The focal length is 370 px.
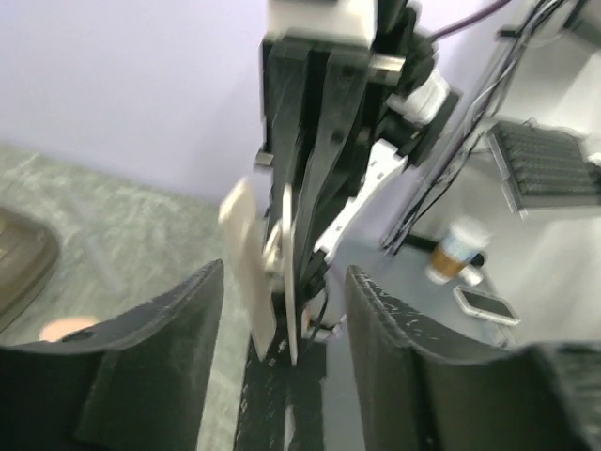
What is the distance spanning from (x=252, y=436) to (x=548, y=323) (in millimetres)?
1108

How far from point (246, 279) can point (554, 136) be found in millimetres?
746

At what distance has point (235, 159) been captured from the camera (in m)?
0.776

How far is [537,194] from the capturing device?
579mm

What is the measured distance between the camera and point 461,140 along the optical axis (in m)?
0.724

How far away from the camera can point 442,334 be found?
0.080 meters

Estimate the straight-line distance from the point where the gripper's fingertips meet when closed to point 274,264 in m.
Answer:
0.043

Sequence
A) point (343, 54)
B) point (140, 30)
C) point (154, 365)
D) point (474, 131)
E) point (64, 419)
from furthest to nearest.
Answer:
point (474, 131), point (140, 30), point (343, 54), point (154, 365), point (64, 419)

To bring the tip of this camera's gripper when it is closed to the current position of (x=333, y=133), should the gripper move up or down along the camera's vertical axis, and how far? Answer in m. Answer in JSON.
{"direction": "up", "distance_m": 0.068}

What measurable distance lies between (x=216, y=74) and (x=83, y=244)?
0.378 m

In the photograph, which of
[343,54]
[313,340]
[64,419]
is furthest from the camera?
[313,340]

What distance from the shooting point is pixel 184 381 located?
10.1 centimetres

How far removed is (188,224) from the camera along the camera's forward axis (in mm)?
726

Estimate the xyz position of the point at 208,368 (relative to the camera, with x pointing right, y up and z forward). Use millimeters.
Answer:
(-32, -49, 128)

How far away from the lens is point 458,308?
0.802 m

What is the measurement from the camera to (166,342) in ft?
0.286

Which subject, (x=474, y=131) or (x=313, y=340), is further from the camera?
(x=474, y=131)

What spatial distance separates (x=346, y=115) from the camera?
194 mm

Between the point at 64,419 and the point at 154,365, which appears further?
the point at 154,365

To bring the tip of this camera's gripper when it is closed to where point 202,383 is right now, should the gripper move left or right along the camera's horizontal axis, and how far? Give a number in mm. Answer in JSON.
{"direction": "left", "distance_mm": 26}

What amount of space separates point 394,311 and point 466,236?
752 mm

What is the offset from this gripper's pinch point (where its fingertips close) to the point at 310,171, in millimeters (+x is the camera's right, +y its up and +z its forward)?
(12, 48, 52)

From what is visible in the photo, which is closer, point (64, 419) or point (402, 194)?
point (64, 419)

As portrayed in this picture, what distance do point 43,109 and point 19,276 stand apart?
442 mm

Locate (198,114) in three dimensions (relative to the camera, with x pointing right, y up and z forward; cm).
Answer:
(-19.8, 22.3, 72.0)

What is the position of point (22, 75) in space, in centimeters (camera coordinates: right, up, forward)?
(-52.1, 28.6, 68.3)

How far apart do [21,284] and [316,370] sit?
1.342 ft
